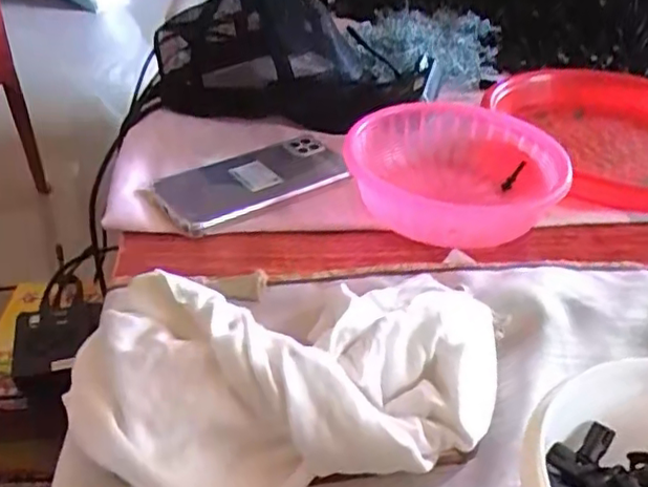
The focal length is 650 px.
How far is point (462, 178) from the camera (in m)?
0.516
